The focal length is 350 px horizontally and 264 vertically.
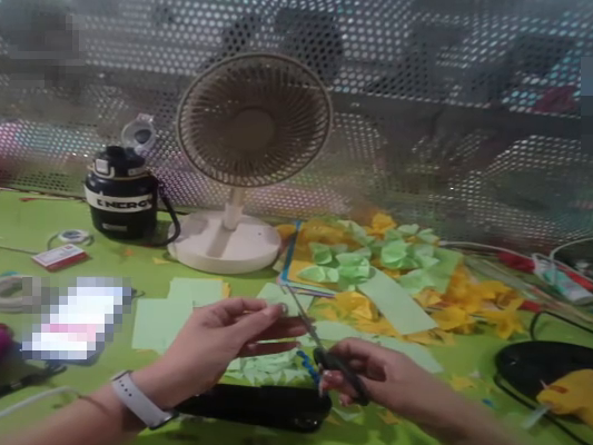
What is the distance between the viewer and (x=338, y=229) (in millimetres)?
666

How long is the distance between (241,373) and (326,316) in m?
0.181

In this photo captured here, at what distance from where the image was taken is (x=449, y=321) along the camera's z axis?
51.9 centimetres

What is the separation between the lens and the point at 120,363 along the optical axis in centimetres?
31.3

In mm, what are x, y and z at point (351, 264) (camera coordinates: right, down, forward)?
(83, 86, 568)

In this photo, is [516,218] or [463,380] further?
[516,218]

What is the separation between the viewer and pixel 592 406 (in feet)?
1.289

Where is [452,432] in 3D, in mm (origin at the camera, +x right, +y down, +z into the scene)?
(114, 197, 241)

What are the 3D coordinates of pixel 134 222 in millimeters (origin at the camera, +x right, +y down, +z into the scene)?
(-254, -9, 532)

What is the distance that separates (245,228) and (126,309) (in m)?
0.280

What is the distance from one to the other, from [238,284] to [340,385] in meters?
0.295

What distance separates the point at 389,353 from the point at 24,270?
0.488m

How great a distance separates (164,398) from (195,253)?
338 millimetres

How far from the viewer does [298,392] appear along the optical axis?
341 millimetres

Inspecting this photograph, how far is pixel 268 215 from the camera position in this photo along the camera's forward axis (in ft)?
2.372

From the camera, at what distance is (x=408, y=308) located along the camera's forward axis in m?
0.509

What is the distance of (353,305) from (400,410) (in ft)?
0.844

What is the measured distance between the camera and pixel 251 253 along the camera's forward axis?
21.68 inches

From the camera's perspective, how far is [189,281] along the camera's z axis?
48.3 centimetres
